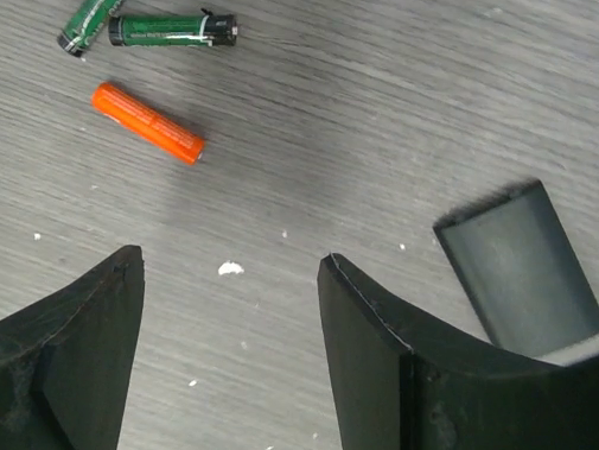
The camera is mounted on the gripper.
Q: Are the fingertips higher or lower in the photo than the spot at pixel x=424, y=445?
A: higher
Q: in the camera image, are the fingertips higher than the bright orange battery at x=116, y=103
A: no
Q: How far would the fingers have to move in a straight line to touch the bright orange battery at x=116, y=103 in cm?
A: 7.2 cm
